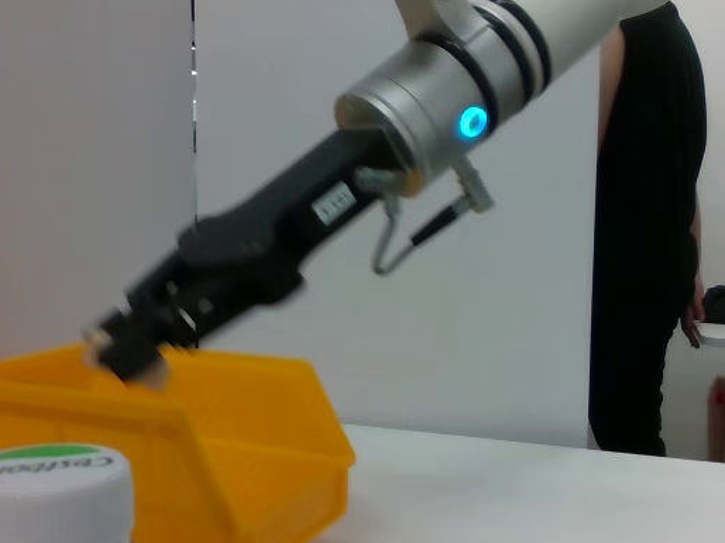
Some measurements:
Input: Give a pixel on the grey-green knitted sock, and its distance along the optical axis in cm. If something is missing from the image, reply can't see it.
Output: can't see it
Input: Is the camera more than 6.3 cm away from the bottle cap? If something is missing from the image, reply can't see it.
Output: Yes.
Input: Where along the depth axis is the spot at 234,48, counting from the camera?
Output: 88.2 cm.
